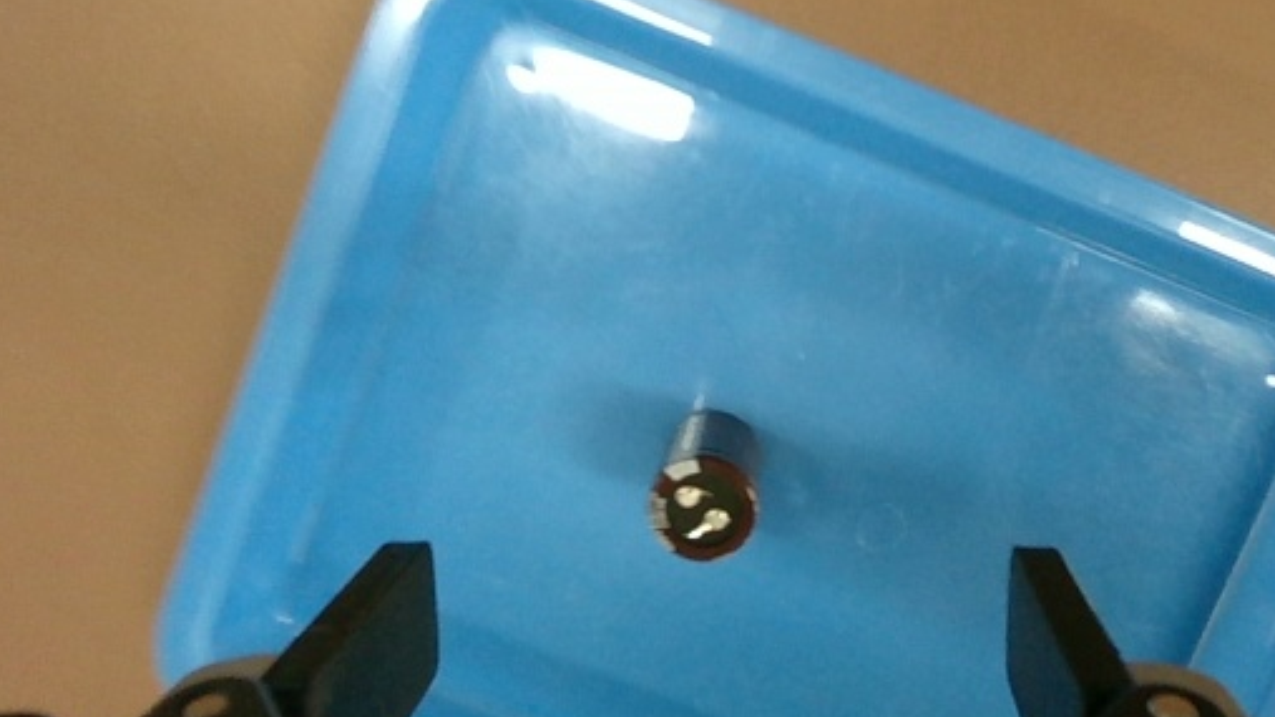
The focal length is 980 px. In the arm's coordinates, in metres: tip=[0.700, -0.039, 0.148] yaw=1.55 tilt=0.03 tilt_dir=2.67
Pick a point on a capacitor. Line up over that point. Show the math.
Capacitor: at (705, 484)
Where the gripper would land: (744, 403)
Offset right in the image ≈ -0.010 m
Offset up in the image ≈ -0.011 m
Image right, in the arm's axes = (cos(yaw), sin(yaw)) = (cos(1.55), sin(1.55)) = (0.021, 1.000)
Image up, in the arm's axes = (-sin(yaw), cos(yaw)) = (-1.000, 0.021)
Move = offset right × image right + offset up × image up = -0.010 × (0.021, 1.000) + (-0.011) × (-1.000, 0.021) = (0.011, -0.010) m
Target = tip + move = (0.700, -0.039) + (0.011, -0.010) = (0.711, -0.049) m
Length of the move = √(0.011² + (-0.010)²) = 0.015 m
Lined up already (within 0.02 m)? 0.015 < 0.02, so yes
